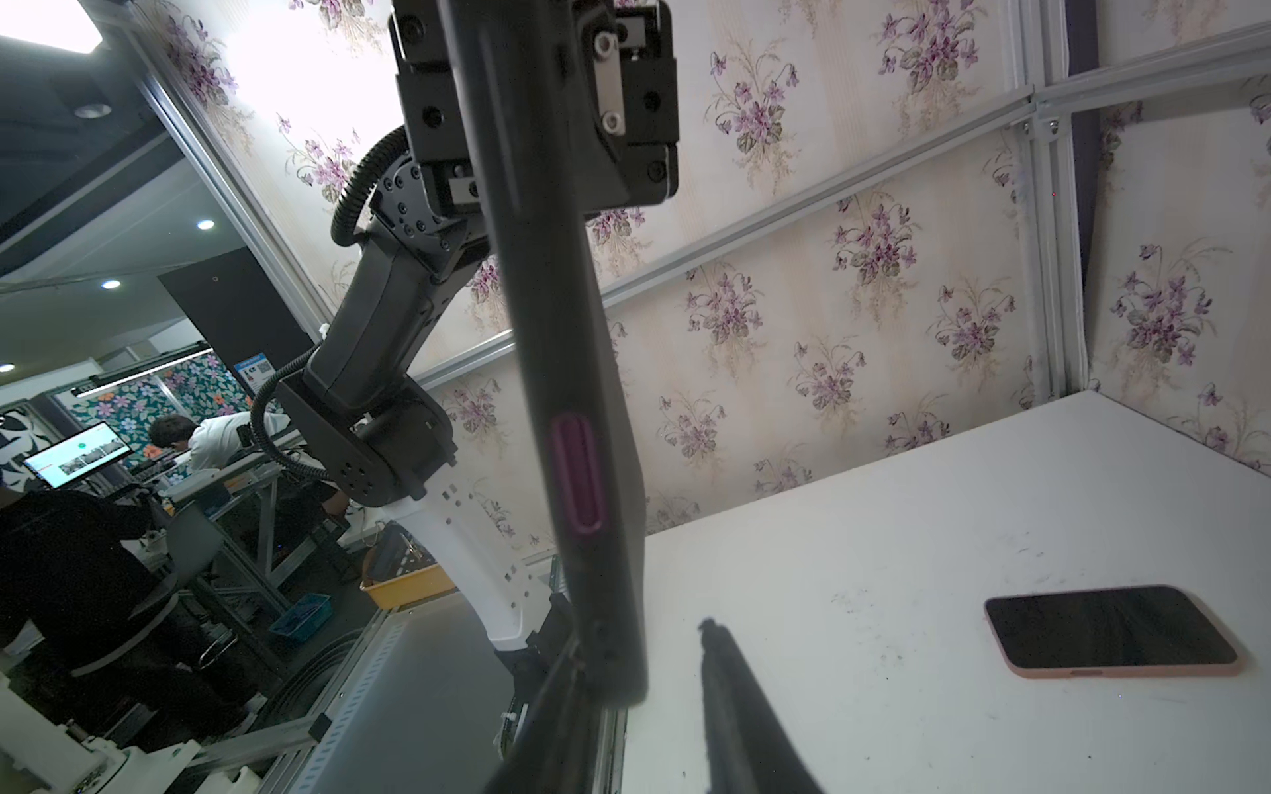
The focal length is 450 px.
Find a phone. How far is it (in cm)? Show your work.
Pixel: (1123, 630)
Opposite edges: (1112, 589), (1113, 675)
Size in pixels = √((1113 − 1112)² + (675 − 589)²) = 86 px
Physical size ≈ 7.7 cm
Depth = focal length × physical size ÷ size in pixels = 450 × 7.7 ÷ 86 = 40.3 cm
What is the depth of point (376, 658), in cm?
81.6
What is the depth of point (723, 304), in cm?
69.5
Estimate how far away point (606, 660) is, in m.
0.073
